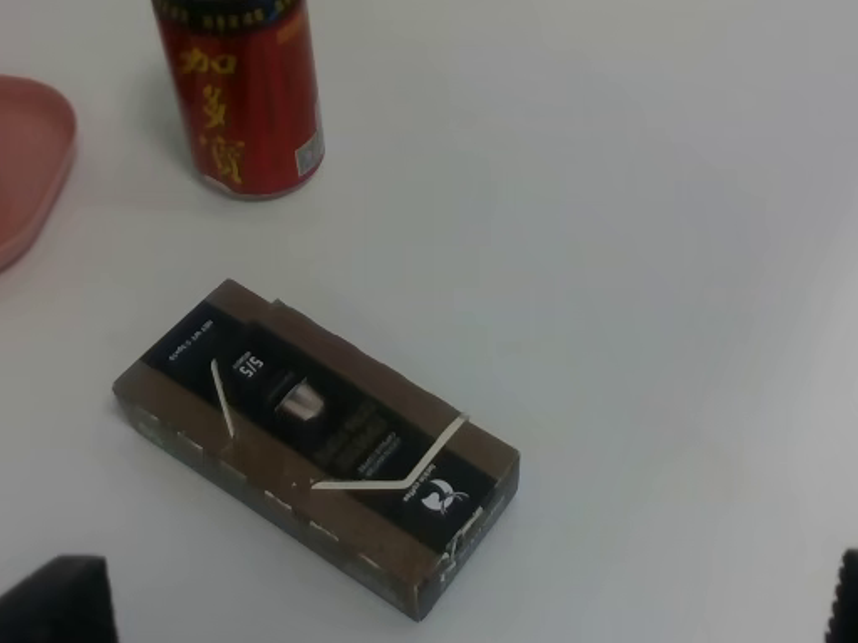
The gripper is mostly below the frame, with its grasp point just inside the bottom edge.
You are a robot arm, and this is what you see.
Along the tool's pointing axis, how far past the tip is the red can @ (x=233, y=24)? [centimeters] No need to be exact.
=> Roughly 35 cm.
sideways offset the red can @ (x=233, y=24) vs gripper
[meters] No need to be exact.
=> About 0.09 m left, I think.
